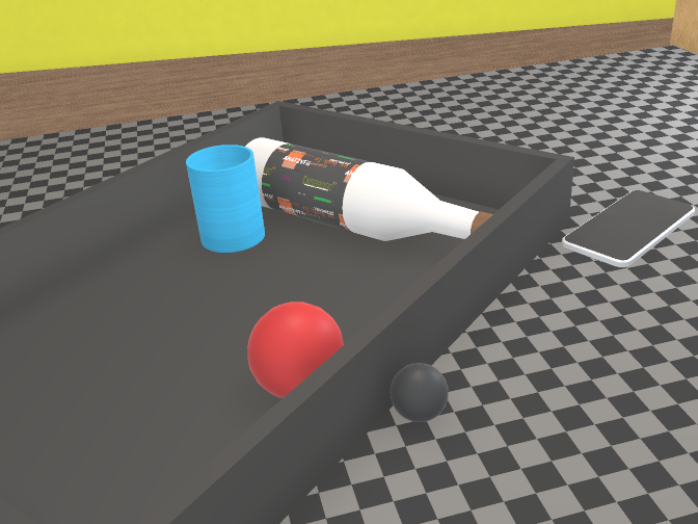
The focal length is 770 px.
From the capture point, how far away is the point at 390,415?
573 mm

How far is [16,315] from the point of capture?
726 millimetres

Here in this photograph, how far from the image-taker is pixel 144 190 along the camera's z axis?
0.833 meters

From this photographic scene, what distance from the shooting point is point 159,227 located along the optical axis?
0.862 m

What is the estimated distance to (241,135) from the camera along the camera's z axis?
932mm

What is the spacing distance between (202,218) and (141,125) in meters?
0.440

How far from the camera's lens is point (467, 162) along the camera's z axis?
83.8 cm

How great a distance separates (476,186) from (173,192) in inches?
13.35

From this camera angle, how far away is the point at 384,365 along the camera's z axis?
55.5 cm

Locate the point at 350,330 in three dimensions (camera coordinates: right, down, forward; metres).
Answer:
(0.001, 0.059, 0.666)

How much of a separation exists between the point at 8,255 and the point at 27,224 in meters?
0.033

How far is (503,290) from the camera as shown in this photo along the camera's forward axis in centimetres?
70.7

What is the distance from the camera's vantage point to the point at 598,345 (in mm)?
626

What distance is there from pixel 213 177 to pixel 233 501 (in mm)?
388

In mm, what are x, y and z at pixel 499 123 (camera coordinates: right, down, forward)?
(212, -196, 1074)

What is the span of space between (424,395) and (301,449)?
99 millimetres

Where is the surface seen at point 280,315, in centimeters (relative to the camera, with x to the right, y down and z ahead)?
(-5.0, 3.9, 56.3)

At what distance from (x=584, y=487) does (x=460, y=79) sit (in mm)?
880
